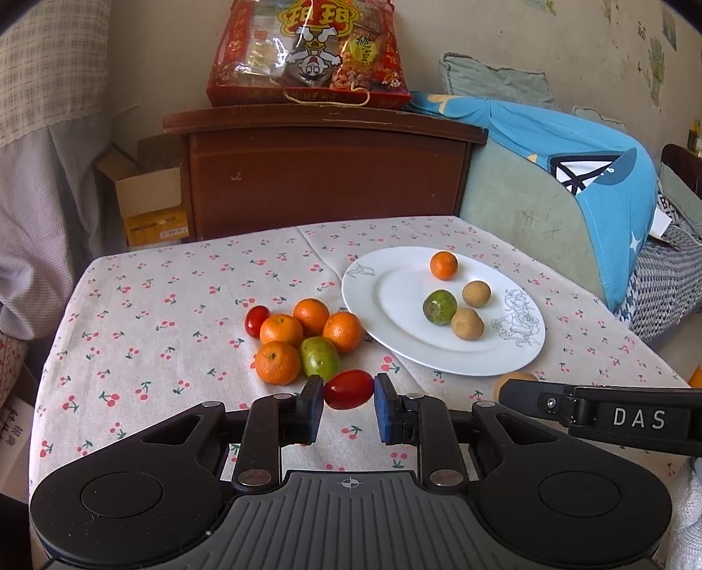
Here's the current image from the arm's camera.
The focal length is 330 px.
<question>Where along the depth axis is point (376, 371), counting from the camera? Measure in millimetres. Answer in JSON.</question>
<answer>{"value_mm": 238}</answer>
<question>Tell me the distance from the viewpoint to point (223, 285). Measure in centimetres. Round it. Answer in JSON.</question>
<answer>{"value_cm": 31}</answer>
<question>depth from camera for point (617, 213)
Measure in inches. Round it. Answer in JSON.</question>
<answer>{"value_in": 11}</answer>
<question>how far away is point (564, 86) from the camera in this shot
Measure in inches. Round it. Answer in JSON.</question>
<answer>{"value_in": 33}</answer>
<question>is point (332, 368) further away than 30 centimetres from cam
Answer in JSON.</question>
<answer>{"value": false}</answer>
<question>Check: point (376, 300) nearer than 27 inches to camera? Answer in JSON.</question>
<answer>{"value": true}</answer>
